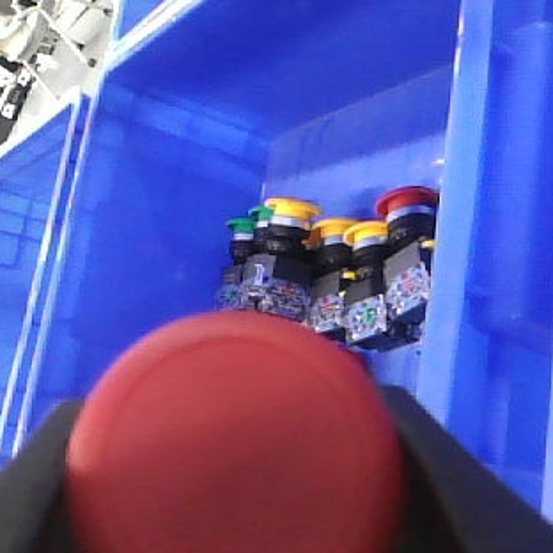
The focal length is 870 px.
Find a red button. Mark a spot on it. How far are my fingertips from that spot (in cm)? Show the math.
Where the fingertips would meet: at (236, 458), depth ≈ 11.7 cm
Red button: at (238, 479), depth ≈ 9.3 cm
Forward = object depth - fingertip depth = 9.3 - 11.7 = -2.4 cm
Right of the fingertips ≈ 0.0 cm
Down from the fingertips ≈ -0.4 cm
Straight-line distance = √(forward² + right² + down²) = √((-2.4)² + 0.0² + (-0.4)²) = 2.4 cm
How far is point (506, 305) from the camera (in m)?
0.272
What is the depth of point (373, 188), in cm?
59.7
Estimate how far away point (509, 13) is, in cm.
29.5
